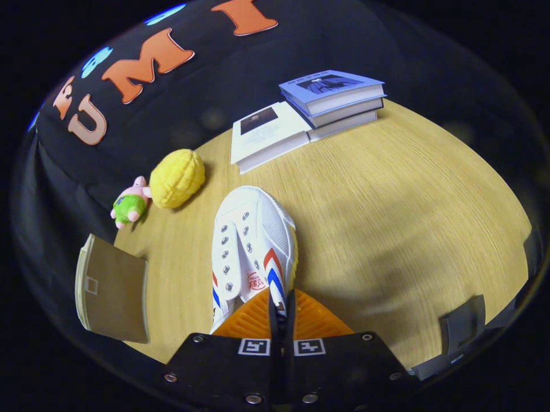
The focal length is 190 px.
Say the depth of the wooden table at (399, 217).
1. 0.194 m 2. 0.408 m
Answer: 1
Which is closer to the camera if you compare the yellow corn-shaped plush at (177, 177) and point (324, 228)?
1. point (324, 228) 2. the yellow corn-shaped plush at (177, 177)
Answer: 1
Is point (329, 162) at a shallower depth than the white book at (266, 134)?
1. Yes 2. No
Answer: 1
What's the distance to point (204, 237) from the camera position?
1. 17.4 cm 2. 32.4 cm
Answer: 2
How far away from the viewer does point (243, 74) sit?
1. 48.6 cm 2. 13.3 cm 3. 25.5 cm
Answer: 1
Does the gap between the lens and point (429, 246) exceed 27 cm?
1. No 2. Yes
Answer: 1
